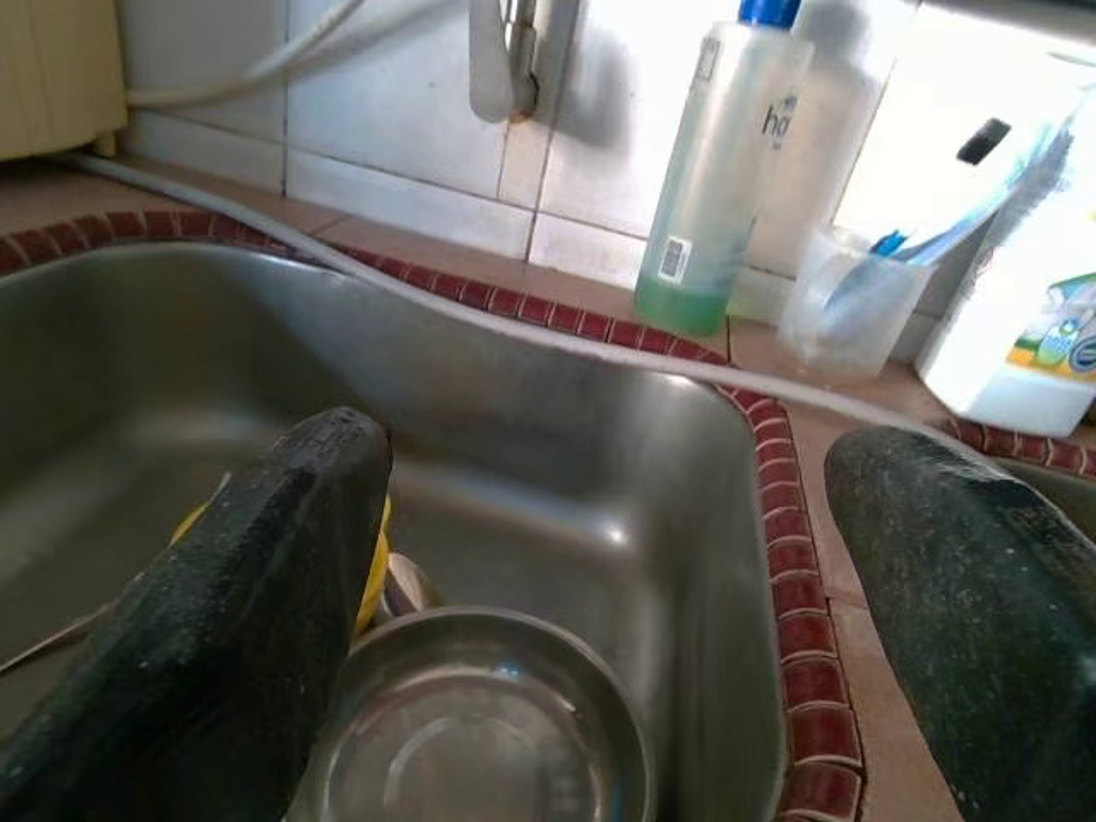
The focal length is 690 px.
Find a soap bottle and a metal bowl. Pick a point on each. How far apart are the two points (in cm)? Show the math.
Soap bottle: at (750, 67), depth ≈ 36.2 cm
Metal bowl: at (476, 714), depth ≈ 33.9 cm
Gap across the image ≈ 36.1 cm
Depth gap = 36.2 - 33.9 = 2.3 cm
Total distance = √(gap across the image² + depth gap²) = √(36.1² + 2.3²) = 36.2 cm
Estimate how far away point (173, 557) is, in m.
0.06
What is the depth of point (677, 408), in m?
0.40
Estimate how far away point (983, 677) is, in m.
0.07
